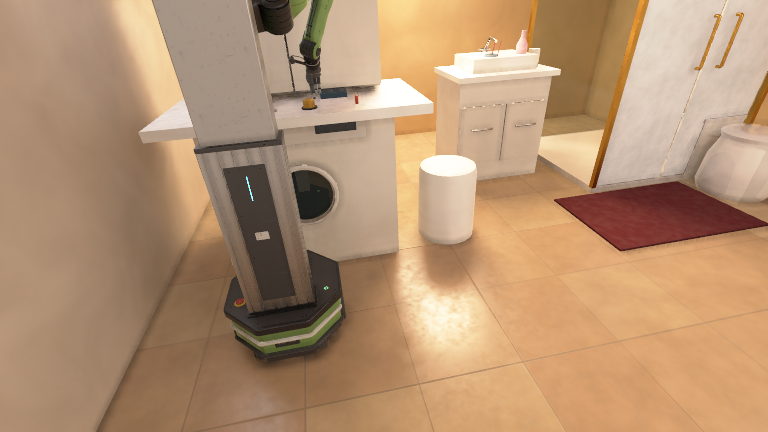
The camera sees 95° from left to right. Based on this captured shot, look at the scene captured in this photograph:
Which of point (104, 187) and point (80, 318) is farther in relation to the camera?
point (104, 187)

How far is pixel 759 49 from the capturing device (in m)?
2.376

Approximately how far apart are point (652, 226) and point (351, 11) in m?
2.212

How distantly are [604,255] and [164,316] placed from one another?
2.428 meters

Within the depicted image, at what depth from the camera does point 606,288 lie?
1.827 meters

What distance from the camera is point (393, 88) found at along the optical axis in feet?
6.590

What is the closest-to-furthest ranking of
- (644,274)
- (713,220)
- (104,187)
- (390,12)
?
(104,187), (644,274), (713,220), (390,12)

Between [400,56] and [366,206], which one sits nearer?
[366,206]

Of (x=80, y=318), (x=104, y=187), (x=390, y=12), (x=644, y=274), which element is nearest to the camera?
(x=80, y=318)

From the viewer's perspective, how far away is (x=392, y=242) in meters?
2.140

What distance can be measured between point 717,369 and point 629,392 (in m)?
0.403

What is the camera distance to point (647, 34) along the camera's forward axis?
7.132 feet

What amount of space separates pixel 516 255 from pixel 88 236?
2.089m

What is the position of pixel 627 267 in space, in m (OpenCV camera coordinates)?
(1.343, 0.284, 1.957)

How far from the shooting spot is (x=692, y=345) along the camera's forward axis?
1.512 m

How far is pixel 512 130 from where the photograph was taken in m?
2.800

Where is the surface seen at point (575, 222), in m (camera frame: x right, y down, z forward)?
(1.277, 0.043, 2.366)

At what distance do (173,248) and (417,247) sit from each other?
58.59 inches

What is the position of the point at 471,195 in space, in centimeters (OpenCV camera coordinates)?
(52.2, -12.2, 211.5)

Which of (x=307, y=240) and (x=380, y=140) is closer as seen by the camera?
(x=380, y=140)

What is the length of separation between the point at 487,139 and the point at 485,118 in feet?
0.567

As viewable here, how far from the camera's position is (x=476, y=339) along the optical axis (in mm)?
1594

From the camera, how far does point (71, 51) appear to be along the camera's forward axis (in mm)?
1487
